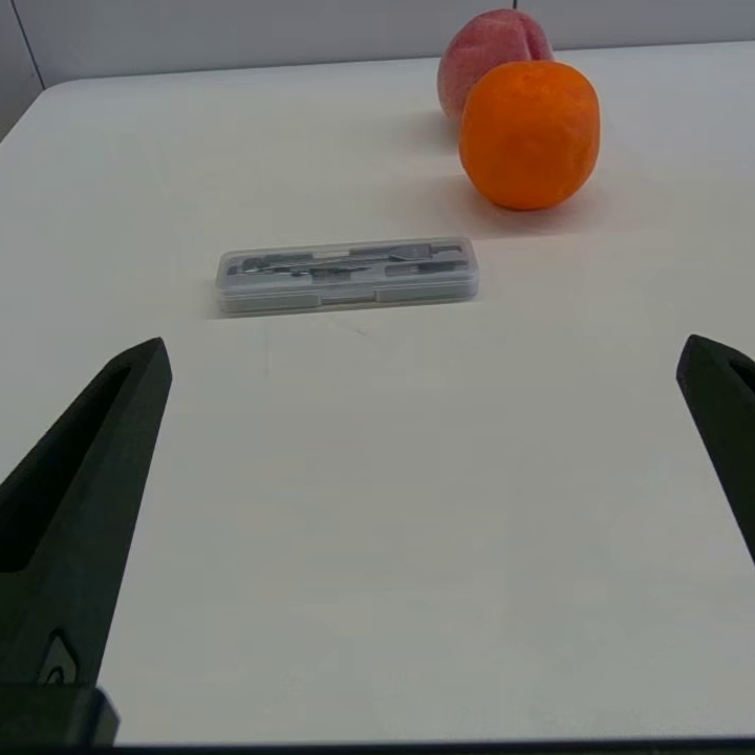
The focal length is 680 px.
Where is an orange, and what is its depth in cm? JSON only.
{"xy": [533, 108], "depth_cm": 34.2}
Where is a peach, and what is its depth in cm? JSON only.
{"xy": [500, 38], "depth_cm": 40.6}
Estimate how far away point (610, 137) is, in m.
0.451
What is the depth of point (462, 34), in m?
0.423
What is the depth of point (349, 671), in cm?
20.0
